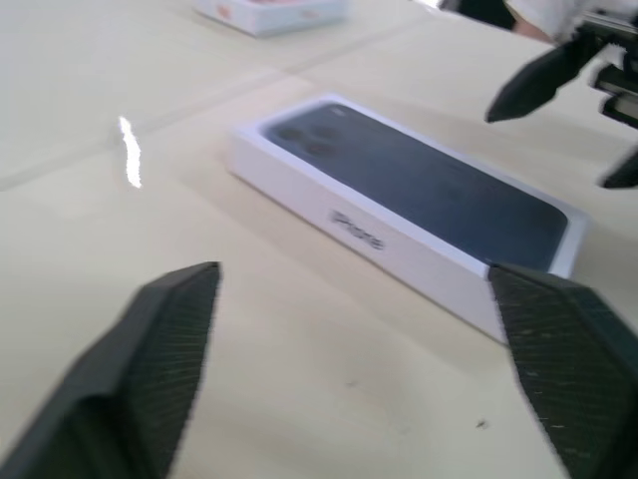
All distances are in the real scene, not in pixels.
1. dist point column 198, row 277 to point column 290, row 182? Reply in plain English.
Taking depth into account, point column 198, row 277 and point column 290, row 182 are 4.7 inches apart.
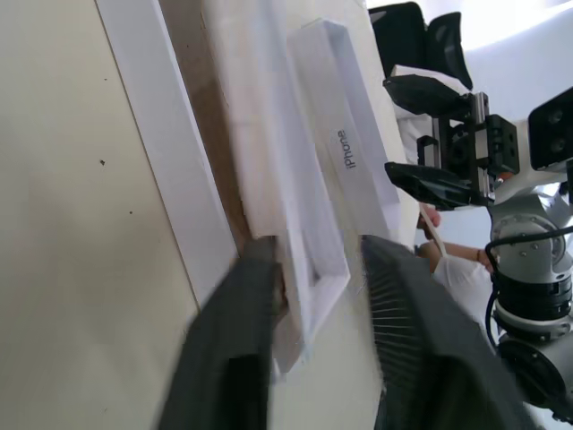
2. dist point column 253, row 144 to point column 401, row 313? Reply in plain English.
Taking depth into account, point column 253, row 144 and point column 401, row 313 are 2.4 inches apart.
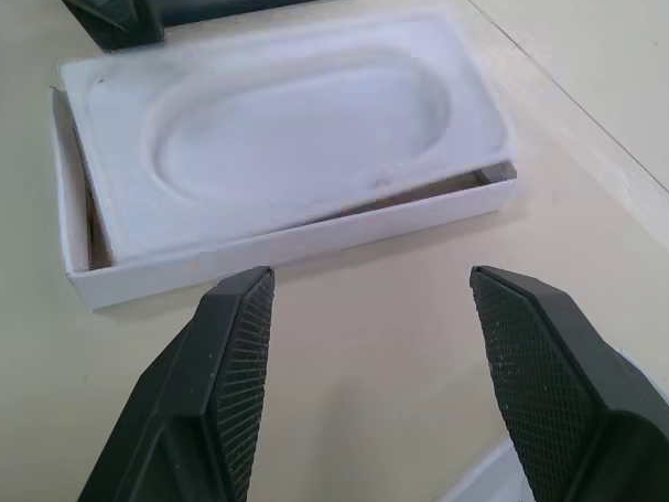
3. dist point column 344, row 260 to point column 536, row 435? Reply in plain English.
Taking depth into account, point column 344, row 260 and point column 536, row 435 are 4.7 inches apart.
